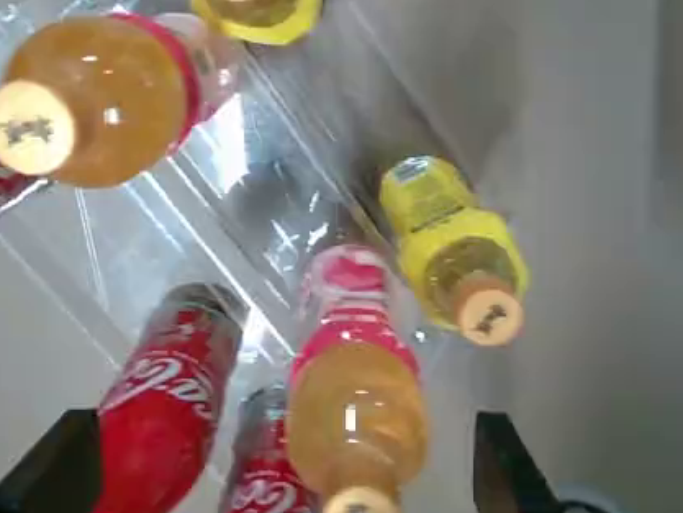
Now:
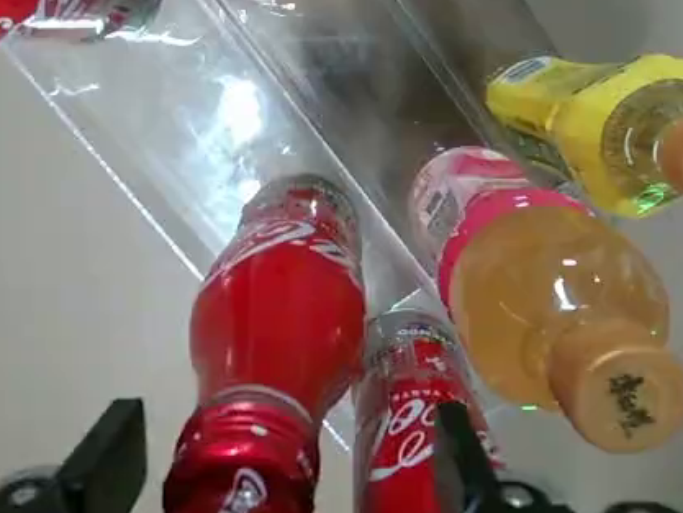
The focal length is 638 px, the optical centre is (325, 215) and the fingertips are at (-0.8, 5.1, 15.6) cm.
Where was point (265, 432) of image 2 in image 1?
out of view
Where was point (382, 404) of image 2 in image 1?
[238, 477]
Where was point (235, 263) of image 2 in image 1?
[114, 404]
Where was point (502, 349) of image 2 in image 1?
[308, 460]
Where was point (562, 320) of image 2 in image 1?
[343, 448]
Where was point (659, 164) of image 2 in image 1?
[450, 310]
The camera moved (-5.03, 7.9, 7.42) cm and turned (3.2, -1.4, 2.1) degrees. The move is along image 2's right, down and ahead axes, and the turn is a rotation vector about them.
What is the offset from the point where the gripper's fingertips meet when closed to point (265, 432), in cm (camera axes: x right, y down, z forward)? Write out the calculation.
Same point in image 1: out of view, so can't triangulate
Estimated depth ≈ 11.5 cm
Right of the camera = (x − centre x) × depth ÷ focal length = (265 − 325) × 11.5 ÷ 638 = -1.1 cm
Down from the camera = (y − centre y) × depth ÷ focal length = (432 − 215) × 11.5 ÷ 638 = 3.9 cm
Offset = (right, down, depth) − fingertips = (-1.1, 3.9, 11.5) − (-0.8, 5.1, 15.6) = (-0.3, -1.2, -4.1) cm
Is that point where the fingertips would close? maybe
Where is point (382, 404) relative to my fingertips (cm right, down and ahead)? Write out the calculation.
Same point in image 1: (238, 477)
Lens distortion: small
With the camera's turn undone = (238, 477) rotated by (-3.2, 1.4, -2.1) degrees = (262, 522)
Disparity in x = 262 − 382 = -120 px
Pixels from centre = 262 − 325 = -63 px
Depth = (focal length × move right − pixels from centre × move ahead) ÷ disparity = (638 × (-5.03) − (-63) × 7.42) ÷ (-120) = (-3209.14 − (-467.46)) ÷ (-120) = -2741.68 ÷ (-120) = 22.8 cm
Right of the camera = (x − centre x) × depth ÷ focal length = (382 − 325) × 22.8 ÷ 638 = 2.0 cm
Down from the camera = (y − centre y) × depth ÷ focal length = (404 − 215) × 22.8 ÷ 638 = 6.8 cm
Offset = (right, down, depth) − fingertips = (2.0, 6.8, 22.8) − (-0.8, 5.1, 15.6) = (2.8, 1.7, 7.2) cm
Is that point where the fingertips would close? no
